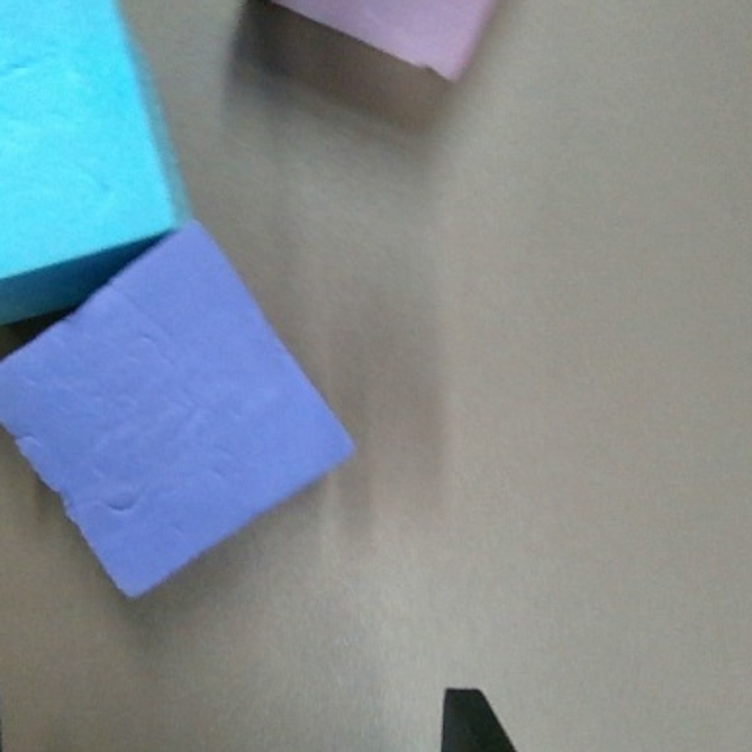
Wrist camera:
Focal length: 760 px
Which way the loose purple block at (x=164, y=410) moves to reach the loose light blue block at (x=2, y=144), left or right in the image: left.
In image terms, the vertical direction the loose purple block at (x=164, y=410) must move to reach the loose light blue block at (x=2, y=144) is up.
